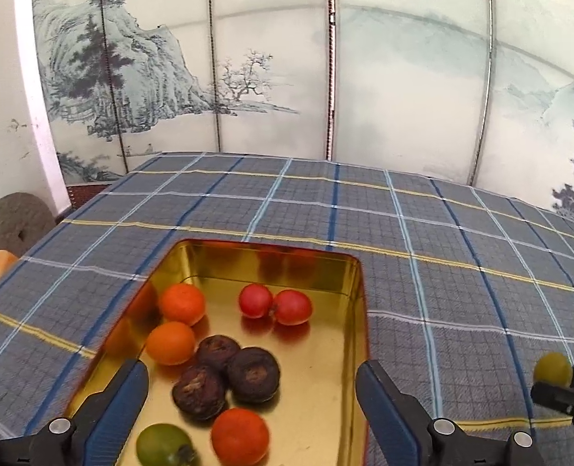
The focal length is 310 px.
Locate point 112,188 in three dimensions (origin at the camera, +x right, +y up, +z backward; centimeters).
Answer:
(-34.1, 9.9, -54.4)

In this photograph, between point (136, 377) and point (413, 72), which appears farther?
point (413, 72)

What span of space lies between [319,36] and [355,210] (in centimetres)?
66.4

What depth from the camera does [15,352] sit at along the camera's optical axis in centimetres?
20.3

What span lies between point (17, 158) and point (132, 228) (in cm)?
145.5

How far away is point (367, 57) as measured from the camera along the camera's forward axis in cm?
79.6

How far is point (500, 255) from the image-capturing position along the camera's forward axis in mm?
387

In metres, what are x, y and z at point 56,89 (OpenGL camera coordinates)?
(-1.114, 0.794, -1.124)

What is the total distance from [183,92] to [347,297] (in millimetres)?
1155

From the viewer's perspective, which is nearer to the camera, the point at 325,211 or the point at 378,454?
the point at 378,454

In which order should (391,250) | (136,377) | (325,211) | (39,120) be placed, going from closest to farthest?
(136,377) < (391,250) < (325,211) < (39,120)

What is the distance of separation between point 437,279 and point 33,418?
432 mm

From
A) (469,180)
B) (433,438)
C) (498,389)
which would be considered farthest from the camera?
(469,180)

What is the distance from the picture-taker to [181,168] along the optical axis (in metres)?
0.622

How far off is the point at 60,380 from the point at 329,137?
0.934 meters

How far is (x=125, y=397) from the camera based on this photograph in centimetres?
7.7

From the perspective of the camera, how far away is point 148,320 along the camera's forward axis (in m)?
0.237

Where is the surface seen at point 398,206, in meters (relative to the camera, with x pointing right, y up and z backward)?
(0.186, 0.048, -0.491)

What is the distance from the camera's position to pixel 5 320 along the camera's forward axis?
0.235 m

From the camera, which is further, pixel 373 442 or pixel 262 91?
pixel 262 91

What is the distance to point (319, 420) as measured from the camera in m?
0.188

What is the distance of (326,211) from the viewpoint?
0.458 metres

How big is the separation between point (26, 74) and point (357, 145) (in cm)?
168.4
